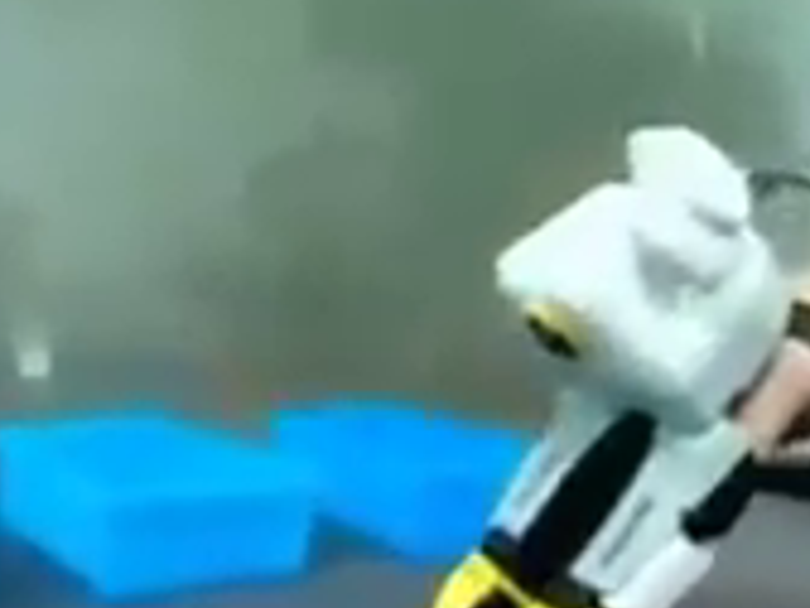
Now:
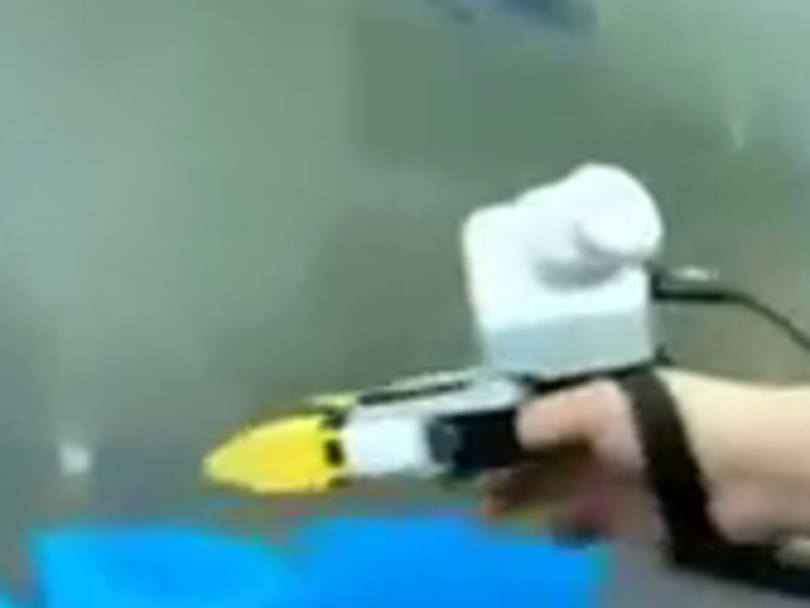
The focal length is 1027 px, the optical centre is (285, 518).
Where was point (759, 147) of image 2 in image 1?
[720, 50]
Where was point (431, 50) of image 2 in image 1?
out of view
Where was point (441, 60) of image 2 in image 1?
out of view
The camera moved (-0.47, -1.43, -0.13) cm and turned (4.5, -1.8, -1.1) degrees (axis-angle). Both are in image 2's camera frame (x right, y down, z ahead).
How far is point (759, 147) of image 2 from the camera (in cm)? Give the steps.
Same point in image 1: (720, 50)
Lens distortion: too large to triangulate
Estimated depth ≈ 109.7 cm
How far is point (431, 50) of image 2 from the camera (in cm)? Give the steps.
Same point in image 1: out of view, so can't triangulate
Estimated depth ≈ 82.6 cm
